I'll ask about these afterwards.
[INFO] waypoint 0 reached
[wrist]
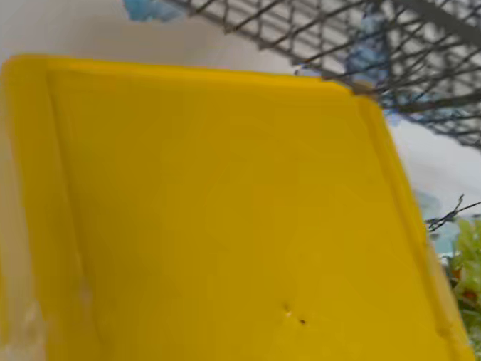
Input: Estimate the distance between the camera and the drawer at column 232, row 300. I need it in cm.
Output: 17.0
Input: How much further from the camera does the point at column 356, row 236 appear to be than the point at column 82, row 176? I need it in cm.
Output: 6.2
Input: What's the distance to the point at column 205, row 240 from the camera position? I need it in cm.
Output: 17.4
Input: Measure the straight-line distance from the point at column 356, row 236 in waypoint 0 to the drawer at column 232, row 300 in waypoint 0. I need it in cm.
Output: 7.1
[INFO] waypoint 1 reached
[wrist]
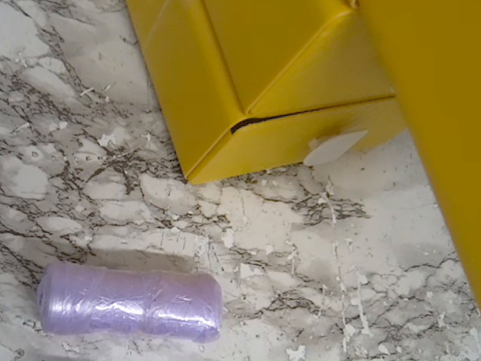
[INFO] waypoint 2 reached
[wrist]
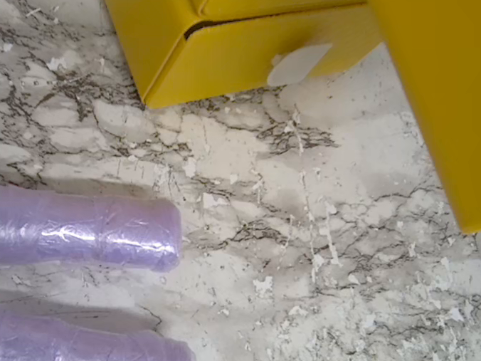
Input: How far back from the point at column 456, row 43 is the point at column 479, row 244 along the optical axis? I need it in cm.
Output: 25.4
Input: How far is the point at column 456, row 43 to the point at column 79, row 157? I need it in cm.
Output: 18.6
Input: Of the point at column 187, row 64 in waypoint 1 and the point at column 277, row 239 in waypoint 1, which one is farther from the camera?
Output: point at column 277, row 239 in waypoint 1
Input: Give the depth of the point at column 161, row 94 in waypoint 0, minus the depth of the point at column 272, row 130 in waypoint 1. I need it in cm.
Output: -10.0
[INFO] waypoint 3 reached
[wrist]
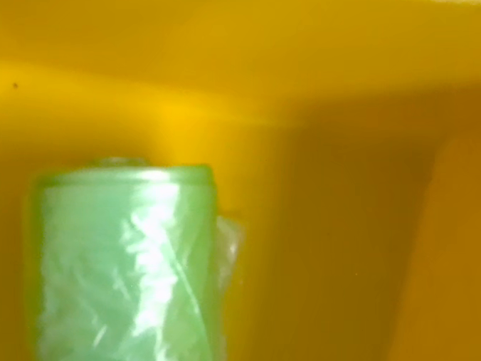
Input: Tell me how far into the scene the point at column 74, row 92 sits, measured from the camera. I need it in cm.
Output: 10.7
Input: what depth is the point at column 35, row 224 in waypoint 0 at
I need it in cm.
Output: 14.0
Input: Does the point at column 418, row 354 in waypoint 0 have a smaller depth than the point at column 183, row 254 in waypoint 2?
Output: Yes.
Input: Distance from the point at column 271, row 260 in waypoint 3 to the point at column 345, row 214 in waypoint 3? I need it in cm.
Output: 1.9
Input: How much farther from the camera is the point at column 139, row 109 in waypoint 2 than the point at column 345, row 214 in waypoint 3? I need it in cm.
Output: 18.5
